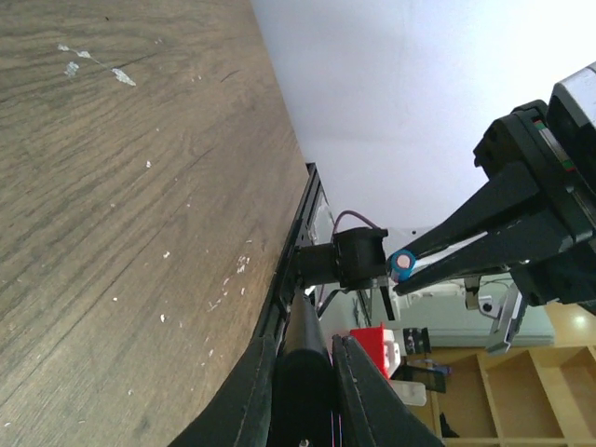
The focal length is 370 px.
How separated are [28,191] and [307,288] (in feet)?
1.361

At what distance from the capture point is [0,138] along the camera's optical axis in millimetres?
197

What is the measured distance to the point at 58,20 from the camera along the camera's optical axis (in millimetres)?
245

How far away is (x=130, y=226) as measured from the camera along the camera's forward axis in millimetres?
276

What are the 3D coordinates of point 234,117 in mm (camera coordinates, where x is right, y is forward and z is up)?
(-89, 478, 143)

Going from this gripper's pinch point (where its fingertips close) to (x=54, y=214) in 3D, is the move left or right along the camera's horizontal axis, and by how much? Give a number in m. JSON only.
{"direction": "left", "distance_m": 0.150}

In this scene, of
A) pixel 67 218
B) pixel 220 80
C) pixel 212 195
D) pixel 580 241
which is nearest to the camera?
pixel 580 241

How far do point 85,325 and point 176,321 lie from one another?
0.286ft

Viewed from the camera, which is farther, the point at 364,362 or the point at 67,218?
the point at 67,218

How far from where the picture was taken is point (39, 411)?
0.191m

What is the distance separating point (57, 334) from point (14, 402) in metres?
0.037

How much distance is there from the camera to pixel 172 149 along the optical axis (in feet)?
1.124

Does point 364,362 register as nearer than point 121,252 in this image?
Yes

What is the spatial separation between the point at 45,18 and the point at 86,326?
0.664 ft

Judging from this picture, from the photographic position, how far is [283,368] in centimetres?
7.4

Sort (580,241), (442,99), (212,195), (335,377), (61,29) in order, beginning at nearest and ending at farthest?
(335,377) < (580,241) < (61,29) < (212,195) < (442,99)

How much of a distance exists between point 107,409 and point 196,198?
0.648 ft

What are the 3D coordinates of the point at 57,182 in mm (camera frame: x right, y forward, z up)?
(-152, 224, 27)

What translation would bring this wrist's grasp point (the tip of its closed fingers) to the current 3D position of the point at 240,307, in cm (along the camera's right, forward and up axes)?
(-6.9, 31.4, -5.6)

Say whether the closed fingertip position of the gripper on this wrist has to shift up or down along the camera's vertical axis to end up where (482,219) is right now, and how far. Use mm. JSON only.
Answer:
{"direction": "up", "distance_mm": 38}

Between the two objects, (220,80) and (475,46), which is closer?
(220,80)

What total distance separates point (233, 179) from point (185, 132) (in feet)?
0.309

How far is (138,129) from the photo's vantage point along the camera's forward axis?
0.992 ft

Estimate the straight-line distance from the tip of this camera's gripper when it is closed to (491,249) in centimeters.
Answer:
12.1

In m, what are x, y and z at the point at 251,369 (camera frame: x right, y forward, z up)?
(-0.010, 0.072, -0.028)

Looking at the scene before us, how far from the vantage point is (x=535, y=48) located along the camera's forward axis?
627 millimetres

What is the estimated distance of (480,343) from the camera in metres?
3.552
